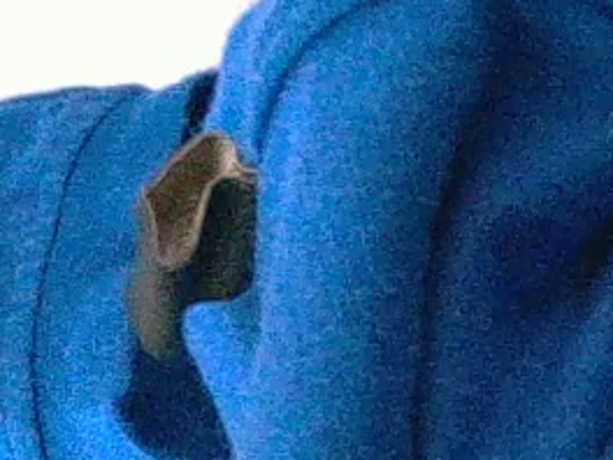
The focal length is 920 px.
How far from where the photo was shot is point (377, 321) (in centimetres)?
7.0

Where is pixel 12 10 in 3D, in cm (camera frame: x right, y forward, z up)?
(-15.7, 54.6, 11.8)

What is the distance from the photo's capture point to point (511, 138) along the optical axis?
0.07m

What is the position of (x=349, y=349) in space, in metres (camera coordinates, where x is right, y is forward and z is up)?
(0.003, 0.070, -0.009)

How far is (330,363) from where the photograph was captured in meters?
0.07

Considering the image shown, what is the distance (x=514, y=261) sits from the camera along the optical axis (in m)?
0.07

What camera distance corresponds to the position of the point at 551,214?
0.07 m

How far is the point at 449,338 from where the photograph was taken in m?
0.07

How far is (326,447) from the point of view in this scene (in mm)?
69

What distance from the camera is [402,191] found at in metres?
0.07

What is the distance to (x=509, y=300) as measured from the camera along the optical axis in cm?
7.2
